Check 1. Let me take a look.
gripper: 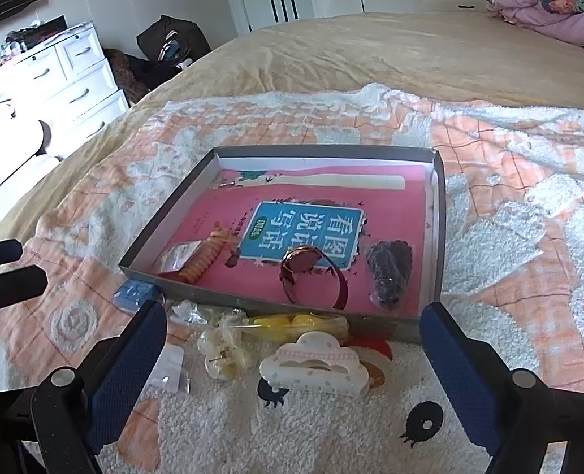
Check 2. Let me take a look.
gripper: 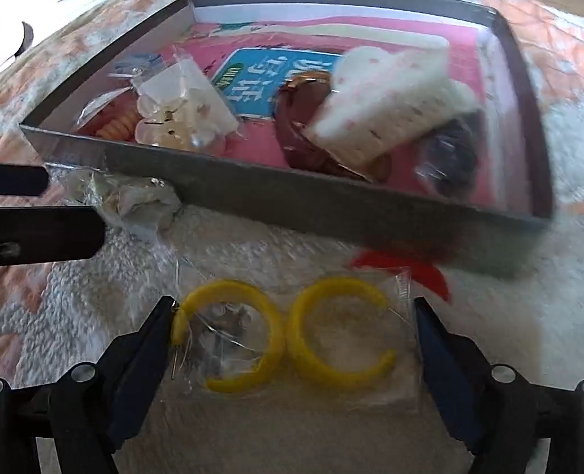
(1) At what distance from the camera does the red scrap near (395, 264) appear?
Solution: Roughly 132mm from the viewpoint.
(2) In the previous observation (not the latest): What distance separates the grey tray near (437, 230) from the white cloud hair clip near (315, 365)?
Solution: Around 166mm.
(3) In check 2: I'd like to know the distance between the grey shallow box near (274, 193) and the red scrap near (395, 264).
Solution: Somewhere around 55mm.
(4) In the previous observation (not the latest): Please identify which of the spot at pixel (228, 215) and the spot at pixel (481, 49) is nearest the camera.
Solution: The spot at pixel (228, 215) is the nearer one.
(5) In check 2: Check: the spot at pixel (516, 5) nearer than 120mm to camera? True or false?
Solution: false
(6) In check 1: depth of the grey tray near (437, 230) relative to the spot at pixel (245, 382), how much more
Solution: Approximately 46mm.
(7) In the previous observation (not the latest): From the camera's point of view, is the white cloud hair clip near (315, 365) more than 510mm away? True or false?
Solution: false
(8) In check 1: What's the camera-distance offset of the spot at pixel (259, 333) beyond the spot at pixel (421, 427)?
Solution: By about 52mm.
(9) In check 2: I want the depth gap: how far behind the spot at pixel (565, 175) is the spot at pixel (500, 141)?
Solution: 24mm, approximately.
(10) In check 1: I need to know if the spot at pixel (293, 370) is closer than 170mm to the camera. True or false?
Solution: false
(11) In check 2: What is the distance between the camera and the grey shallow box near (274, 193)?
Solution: I'd say 128mm.
